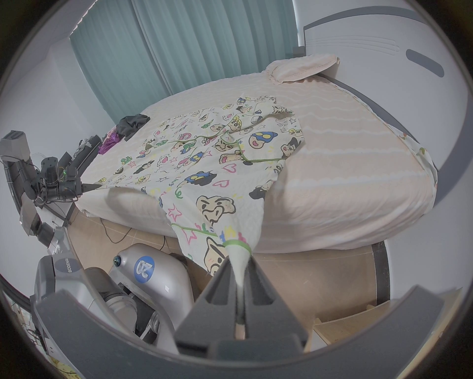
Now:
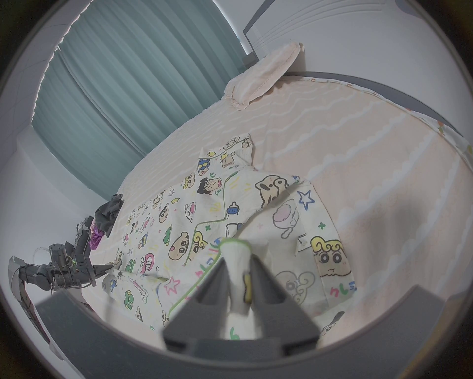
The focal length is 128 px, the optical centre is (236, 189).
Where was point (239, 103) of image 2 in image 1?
[275, 79]
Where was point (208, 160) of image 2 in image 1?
[244, 100]
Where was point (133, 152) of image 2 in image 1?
[162, 88]
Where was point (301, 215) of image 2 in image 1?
[288, 124]
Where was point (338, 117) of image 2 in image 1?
[330, 105]
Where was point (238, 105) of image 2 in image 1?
[274, 81]
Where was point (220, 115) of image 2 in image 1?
[257, 82]
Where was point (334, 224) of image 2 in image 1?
[301, 129]
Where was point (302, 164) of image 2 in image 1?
[297, 112]
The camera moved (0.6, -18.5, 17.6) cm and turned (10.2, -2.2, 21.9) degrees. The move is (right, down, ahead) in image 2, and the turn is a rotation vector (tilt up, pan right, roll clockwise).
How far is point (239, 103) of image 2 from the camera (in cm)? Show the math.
Match in image 1: (275, 79)
Lens distortion: too large to triangulate
Depth ~ 52.7 cm
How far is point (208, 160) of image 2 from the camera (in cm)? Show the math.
Match in image 1: (244, 100)
Lens distortion: too large to triangulate
Depth ~ 31.5 cm
